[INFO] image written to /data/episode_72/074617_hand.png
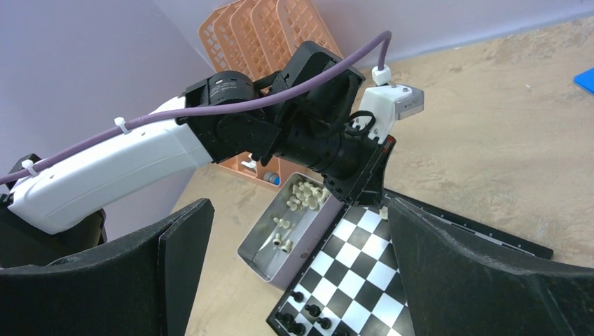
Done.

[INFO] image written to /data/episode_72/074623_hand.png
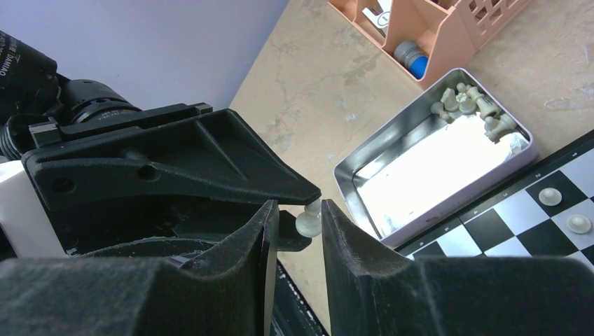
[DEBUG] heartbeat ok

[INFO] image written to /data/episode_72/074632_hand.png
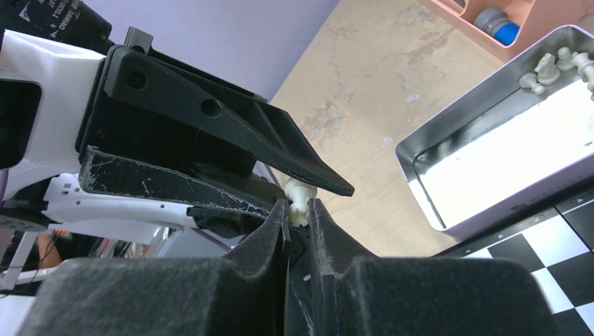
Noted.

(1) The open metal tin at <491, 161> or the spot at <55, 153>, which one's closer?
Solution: the spot at <55, 153>
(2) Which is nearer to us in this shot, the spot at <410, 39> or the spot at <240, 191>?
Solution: the spot at <240, 191>
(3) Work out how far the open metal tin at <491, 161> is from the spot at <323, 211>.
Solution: 26.8 cm
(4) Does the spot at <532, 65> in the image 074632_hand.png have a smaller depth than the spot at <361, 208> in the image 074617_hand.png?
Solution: yes
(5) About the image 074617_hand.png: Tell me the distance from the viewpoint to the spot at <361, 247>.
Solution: 46.4 cm
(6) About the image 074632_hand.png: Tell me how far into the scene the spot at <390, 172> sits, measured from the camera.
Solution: 40.1 cm
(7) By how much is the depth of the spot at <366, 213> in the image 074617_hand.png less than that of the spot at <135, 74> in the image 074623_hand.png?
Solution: 10.0 cm
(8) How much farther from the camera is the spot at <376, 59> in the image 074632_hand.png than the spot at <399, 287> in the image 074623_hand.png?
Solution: 44.7 cm
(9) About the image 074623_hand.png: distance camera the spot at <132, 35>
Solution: 55.5 cm
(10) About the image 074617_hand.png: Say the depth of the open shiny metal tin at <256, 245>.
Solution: 57.7 cm
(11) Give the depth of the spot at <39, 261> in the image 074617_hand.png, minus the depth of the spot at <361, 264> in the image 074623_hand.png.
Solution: 21.0 cm
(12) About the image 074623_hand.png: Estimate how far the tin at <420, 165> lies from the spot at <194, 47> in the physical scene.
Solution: 51.0 cm
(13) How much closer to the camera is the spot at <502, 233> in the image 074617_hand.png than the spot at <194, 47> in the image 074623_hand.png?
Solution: 25.0 cm
